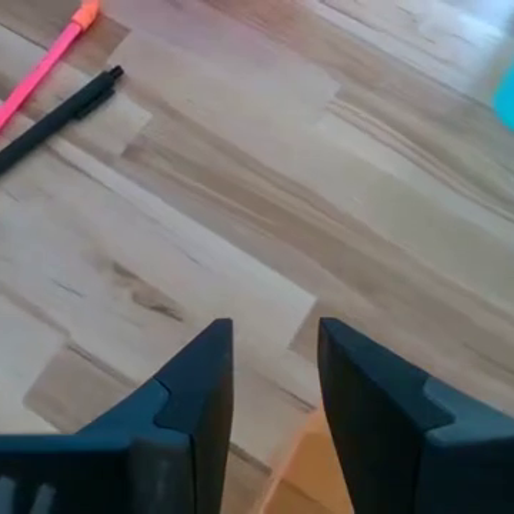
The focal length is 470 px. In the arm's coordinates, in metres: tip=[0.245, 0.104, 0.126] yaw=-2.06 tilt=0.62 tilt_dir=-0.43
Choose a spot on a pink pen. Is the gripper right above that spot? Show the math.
Pink pen: at (62, 42)
Spot straight below the gripper: (268, 364)
Gap right in the image: about -0.131 m
Gap up in the image: about 0.203 m
Image right, in the arm's axes = (cos(yaw), sin(yaw)) = (cos(-2.06), sin(-2.06)) = (-0.470, -0.883)
Image up, in the arm's axes = (-sin(yaw), cos(yaw)) = (0.883, -0.470)
Move = gap right * image right + gap up * image up = -0.131 * (-0.470, -0.883) + 0.203 * (0.883, -0.470) = (0.241, 0.020) m
Goal = tip + move = (0.245, 0.104) + (0.241, 0.020) = (0.486, 0.124) m
Length of the move = sqrt(0.241^2 + 0.020^2) = 0.242 m
Lined up (within 0.02 m)? 0.242 >= 0.02, so no
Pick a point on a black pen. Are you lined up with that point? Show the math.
Black pen: at (96, 92)
Spot straight below the gripper: (268, 364)
Gap right in the image: about -0.105 m
Gap up in the image: about 0.166 m
Image right, in the arm's axes = (cos(yaw), sin(yaw)) = (cos(-2.06), sin(-2.06)) = (-0.470, -0.883)
Image up, in the arm's axes = (-sin(yaw), cos(yaw)) = (0.883, -0.470)
Move = gap right * image right + gap up * image up = -0.105 * (-0.470, -0.883) + 0.166 * (0.883, -0.470) = (0.196, 0.015) m
Goal = tip + move = (0.245, 0.104) + (0.196, 0.015) = (0.441, 0.119) m
Length of the move = sqrt(0.196^2 + 0.015^2) = 0.197 m
Lined up (within 0.02 m)? 0.197 >= 0.02, so no
